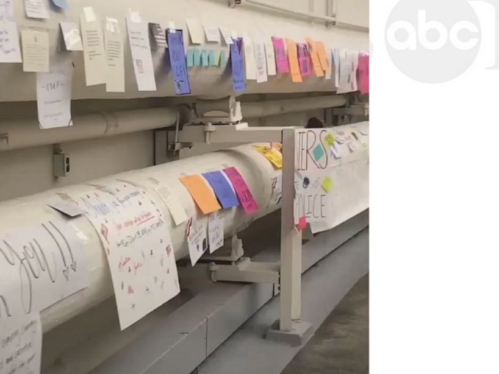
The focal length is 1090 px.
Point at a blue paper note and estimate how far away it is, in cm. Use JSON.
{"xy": [179, 63], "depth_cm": 464.5}
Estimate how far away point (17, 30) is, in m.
3.50
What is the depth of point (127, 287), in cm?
395.5
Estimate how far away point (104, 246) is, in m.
3.82
